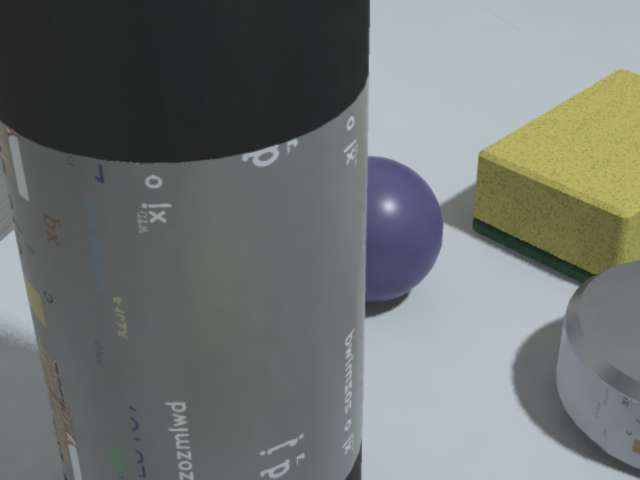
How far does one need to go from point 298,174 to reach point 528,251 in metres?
0.242

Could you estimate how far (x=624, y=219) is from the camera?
41.3cm

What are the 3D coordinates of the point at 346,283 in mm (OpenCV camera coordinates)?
(6, 11, 264)

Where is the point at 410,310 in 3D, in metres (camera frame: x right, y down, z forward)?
(0.036, 0.028, 0.428)

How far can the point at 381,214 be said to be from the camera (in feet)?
1.302

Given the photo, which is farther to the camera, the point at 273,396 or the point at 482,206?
the point at 482,206

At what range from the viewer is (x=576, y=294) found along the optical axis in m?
0.382

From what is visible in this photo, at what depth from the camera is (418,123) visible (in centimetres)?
55.5

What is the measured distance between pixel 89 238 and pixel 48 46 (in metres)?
0.044

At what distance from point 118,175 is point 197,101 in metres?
0.024

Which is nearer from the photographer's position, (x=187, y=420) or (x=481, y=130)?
(x=187, y=420)

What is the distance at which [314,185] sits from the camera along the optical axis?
0.774ft

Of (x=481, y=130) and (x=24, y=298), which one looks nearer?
(x=24, y=298)

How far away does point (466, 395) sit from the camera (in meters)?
0.388

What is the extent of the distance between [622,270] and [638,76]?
152mm

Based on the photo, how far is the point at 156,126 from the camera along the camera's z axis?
0.213 m

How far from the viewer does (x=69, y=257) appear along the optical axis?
239mm

